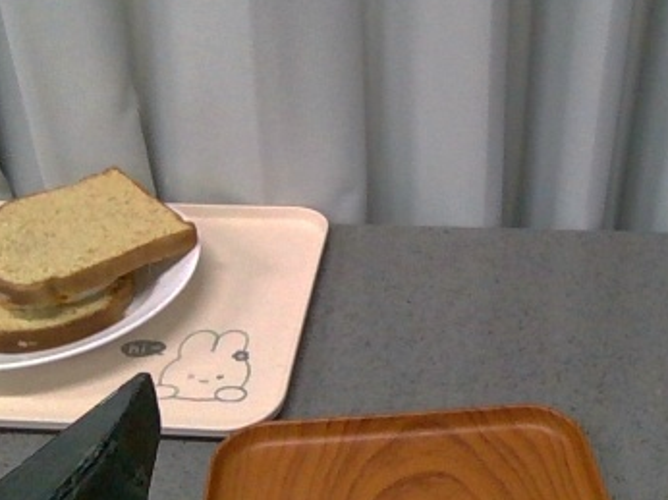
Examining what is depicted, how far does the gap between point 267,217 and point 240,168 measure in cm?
5.0

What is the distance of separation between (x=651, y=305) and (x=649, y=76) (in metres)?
0.198

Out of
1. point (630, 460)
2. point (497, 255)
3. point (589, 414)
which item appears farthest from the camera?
point (497, 255)

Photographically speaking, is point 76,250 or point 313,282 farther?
point 313,282

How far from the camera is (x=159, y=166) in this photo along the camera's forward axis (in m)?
0.706

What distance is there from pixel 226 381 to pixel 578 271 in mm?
298

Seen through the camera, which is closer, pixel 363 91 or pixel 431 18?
pixel 431 18

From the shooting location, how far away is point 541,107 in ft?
2.126

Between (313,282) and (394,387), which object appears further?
(313,282)

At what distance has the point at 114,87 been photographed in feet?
2.136

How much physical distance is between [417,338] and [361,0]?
0.883ft

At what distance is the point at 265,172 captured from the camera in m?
0.680

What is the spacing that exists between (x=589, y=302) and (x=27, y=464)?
21.79 inches

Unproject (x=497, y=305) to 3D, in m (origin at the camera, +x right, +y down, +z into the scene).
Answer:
(0.126, 0.043, 0.587)

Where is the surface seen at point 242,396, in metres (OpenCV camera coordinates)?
(-0.059, 0.096, 0.515)

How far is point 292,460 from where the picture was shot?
464 millimetres

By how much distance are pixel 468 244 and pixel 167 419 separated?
30.1 centimetres

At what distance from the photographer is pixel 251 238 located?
67.9cm

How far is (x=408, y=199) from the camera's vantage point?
0.698 metres

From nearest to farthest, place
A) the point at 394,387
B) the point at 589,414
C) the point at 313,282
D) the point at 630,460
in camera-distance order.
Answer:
the point at 630,460, the point at 589,414, the point at 394,387, the point at 313,282

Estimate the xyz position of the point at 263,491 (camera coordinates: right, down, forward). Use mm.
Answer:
(-39, 137, 446)

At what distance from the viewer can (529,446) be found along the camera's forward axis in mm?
457

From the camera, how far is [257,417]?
49.4cm
